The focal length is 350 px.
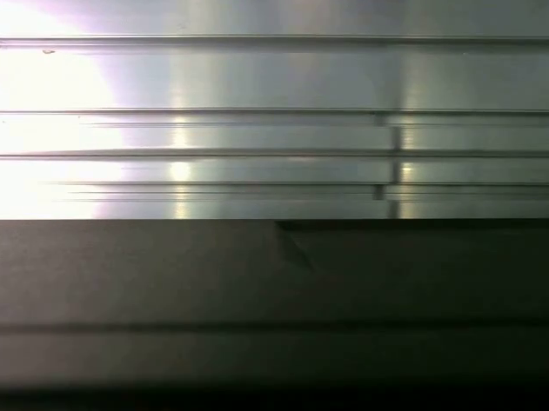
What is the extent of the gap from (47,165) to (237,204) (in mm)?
120

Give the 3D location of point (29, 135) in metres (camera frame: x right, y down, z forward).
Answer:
(-0.146, -0.042, 0.204)

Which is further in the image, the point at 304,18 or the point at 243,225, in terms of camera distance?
the point at 243,225

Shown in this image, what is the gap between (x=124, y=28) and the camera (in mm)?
188

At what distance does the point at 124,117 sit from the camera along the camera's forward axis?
19.9 cm

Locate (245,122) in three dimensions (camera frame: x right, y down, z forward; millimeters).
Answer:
(-17, -48, 201)

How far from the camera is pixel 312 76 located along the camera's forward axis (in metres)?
0.194

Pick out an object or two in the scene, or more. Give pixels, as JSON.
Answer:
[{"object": "dark grey panel", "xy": [170, 284]}]

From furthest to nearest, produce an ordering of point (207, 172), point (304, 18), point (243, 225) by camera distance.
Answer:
point (243, 225)
point (207, 172)
point (304, 18)

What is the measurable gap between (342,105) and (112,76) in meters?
0.131

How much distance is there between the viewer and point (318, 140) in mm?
206

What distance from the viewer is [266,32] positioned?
18.8 cm

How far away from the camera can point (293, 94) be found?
196 mm

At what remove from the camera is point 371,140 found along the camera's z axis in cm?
20.6

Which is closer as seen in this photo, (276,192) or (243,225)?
(276,192)

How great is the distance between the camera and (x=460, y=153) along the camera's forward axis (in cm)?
20.9

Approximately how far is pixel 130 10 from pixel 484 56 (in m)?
0.197

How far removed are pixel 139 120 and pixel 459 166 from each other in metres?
0.194
